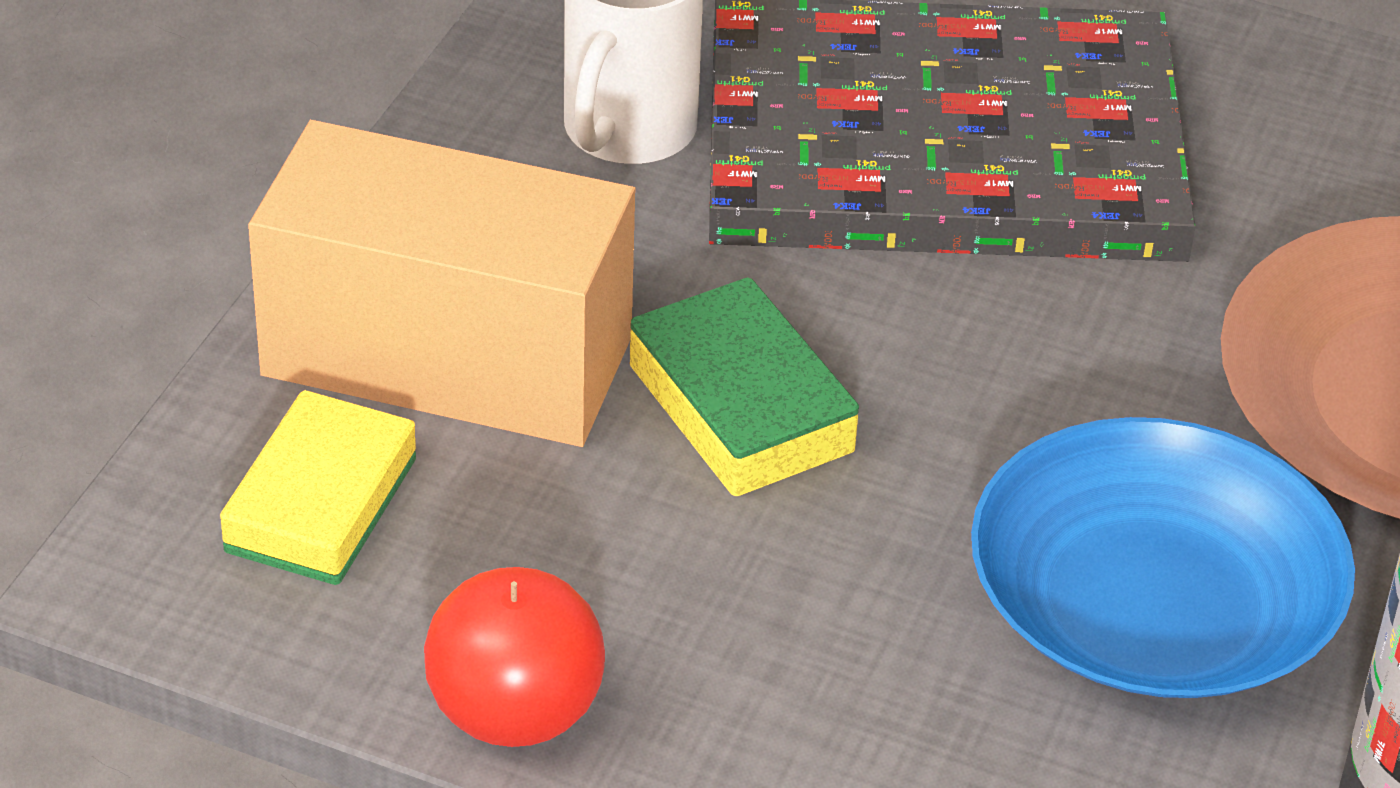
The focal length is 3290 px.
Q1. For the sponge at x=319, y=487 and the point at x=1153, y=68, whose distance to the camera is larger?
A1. The point at x=1153, y=68.

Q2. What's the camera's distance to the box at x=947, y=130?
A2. 5.7 ft.

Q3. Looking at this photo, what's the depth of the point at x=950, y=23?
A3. 5.9 ft.

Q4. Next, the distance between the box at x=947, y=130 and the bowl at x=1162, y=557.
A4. 1.0 ft.

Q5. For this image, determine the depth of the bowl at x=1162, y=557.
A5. 5.1 ft.

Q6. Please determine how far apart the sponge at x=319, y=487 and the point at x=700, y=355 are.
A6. 0.6 ft.

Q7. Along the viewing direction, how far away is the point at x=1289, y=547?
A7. 5.0 ft.

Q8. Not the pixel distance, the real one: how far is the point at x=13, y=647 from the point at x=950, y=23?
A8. 2.1 ft.

